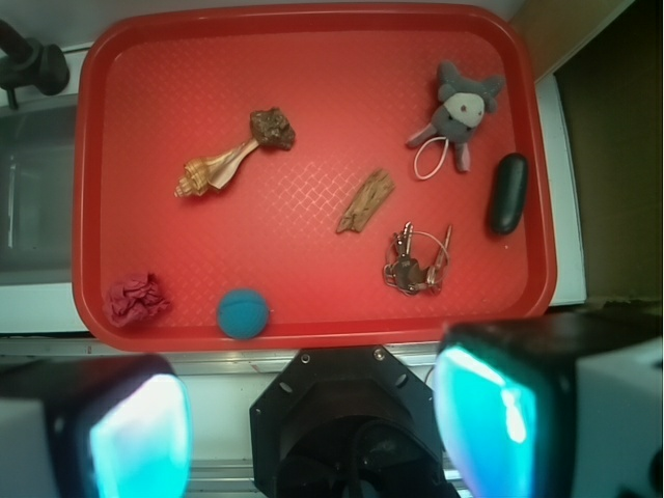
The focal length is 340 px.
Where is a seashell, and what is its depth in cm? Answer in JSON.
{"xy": [213, 171], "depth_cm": 27.8}
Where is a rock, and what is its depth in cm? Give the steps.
Position in the image: (273, 127)
Edge pixels: (250, 129), (293, 129)
Size in the image = 293 - 250 = 43 px
Physical size ≈ 3.5 cm
Depth = focal length * physical size / size in the image = 340 * 3.5 / 43 = 27.7 cm
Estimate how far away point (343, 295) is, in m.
0.286
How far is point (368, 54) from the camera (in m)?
0.305
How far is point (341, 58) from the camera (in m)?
0.303
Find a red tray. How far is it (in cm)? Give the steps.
Position in the image: (310, 31)
Edge pixels: (74, 184), (545, 168)
Size in the image = sqrt((545 - 74)^2 + (184 - 168)^2) = 471 px
Physical size ≈ 40.2 cm
Depth = focal length * physical size / size in the image = 340 * 40.2 / 471 = 29.0 cm
